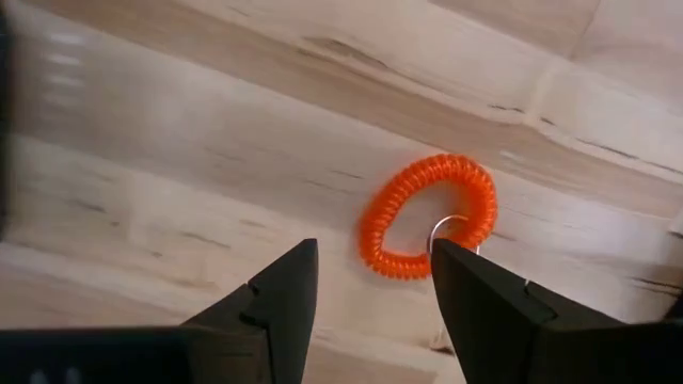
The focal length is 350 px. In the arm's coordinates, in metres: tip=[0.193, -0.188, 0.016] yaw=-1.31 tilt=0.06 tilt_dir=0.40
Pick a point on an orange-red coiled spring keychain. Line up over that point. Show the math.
Orange-red coiled spring keychain: at (429, 217)
Going straight down, the gripper lands at: (373, 220)
Gap right in the picture ≈ 0.023 m
Gap up in the picture ≈ -0.001 m
Picture right, in the arm's axes = (cos(yaw), sin(yaw)) = (cos(-1.31), sin(-1.31)) = (0.258, -0.966)
Picture up, in the arm's axes = (-sin(yaw), cos(yaw)) = (0.966, 0.258)
Move = gap right × picture right + gap up × picture up = 0.023 × (0.258, -0.966) + (-0.001) × (0.966, 0.258) = (0.005, -0.022) m
New position = tip + move = (0.193, -0.188) + (0.005, -0.022) = (0.198, -0.210) m
Distance to move = √(0.005² + (-0.022)²) = 0.023 m
Lined up already (within 0.02 m)? 0.023 ≥ 0.02, so no
